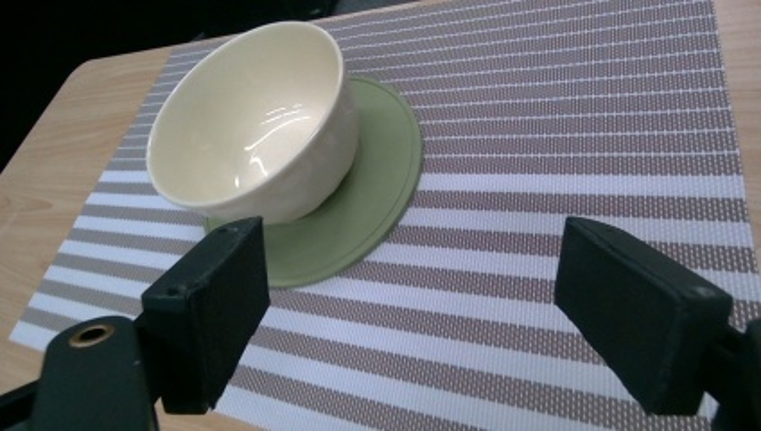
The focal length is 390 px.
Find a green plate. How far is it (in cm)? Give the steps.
Pixel: (314, 246)
Endpoints: (294, 287), (403, 101)
Size in the image = √((403 − 294)² + (287 − 101)²) = 216 px
Physical size ≈ 13.6 cm
Depth = focal length × physical size / size in the image = 390 × 13.6 / 216 = 24.6 cm
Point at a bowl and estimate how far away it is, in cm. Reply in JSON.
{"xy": [255, 135], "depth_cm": 27.3}
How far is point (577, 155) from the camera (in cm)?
20.2
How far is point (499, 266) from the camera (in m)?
0.190
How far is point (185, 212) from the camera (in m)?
0.288
